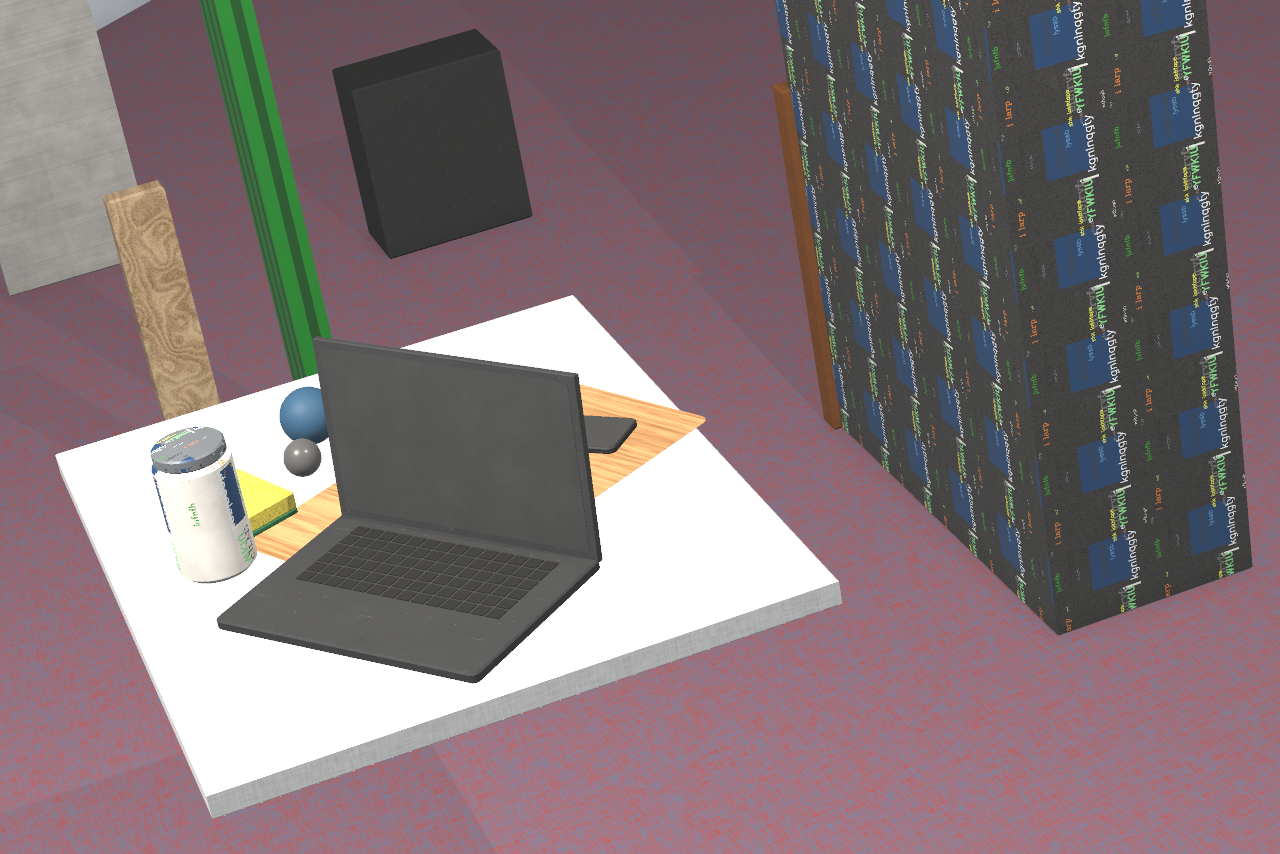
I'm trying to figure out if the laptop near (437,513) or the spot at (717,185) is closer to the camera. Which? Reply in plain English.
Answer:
The closer one is the laptop near (437,513).
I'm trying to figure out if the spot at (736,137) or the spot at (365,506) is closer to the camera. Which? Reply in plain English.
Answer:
The closer one is the spot at (365,506).
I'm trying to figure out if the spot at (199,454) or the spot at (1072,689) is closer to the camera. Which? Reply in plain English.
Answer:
The closer one is the spot at (199,454).
